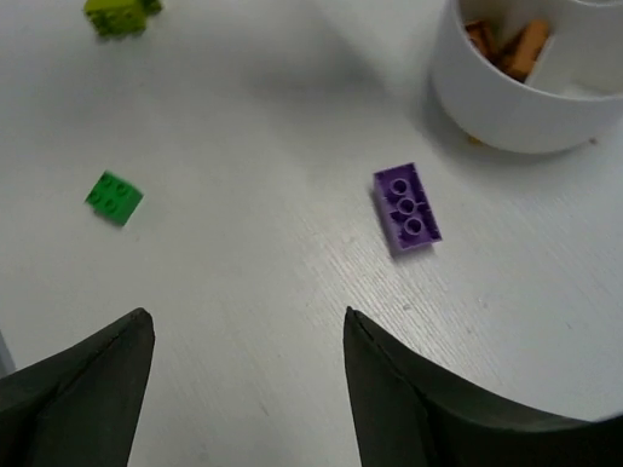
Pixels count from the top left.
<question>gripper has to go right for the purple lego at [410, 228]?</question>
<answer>Yes</answer>
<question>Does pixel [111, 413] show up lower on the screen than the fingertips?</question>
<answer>Yes</answer>
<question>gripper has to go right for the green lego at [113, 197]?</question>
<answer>No</answer>
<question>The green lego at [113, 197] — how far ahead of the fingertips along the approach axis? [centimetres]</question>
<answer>20.2</answer>
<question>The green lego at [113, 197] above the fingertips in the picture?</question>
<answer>Yes</answer>
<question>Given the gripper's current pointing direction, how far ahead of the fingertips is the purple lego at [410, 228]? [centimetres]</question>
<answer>16.9</answer>
